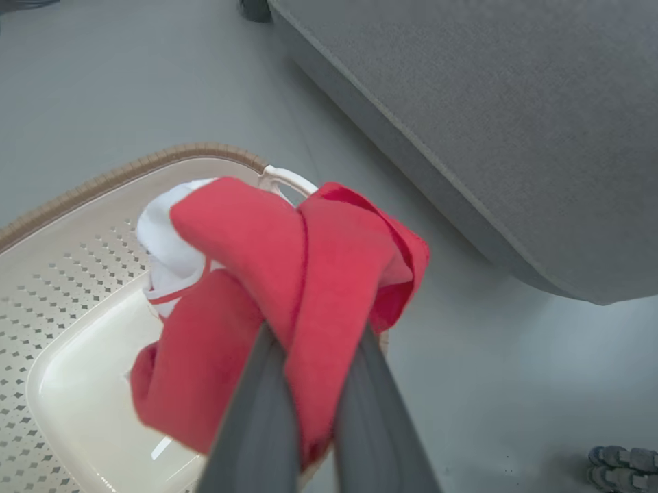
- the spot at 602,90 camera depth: 216 mm
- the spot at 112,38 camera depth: 456 mm
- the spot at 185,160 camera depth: 257 mm
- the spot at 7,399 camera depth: 258 mm
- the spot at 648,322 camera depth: 485 mm
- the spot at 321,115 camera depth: 495 mm
